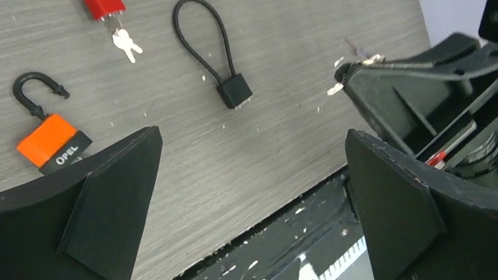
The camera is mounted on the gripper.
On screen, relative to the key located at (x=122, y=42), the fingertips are lower.
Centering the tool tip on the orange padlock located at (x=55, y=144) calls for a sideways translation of 17.2 cm to the left.
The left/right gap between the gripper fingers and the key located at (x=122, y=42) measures 13.7 cm to the left.
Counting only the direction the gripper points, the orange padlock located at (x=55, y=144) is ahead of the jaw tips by 7.8 cm.
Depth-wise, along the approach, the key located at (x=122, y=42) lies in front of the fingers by 19.1 cm.
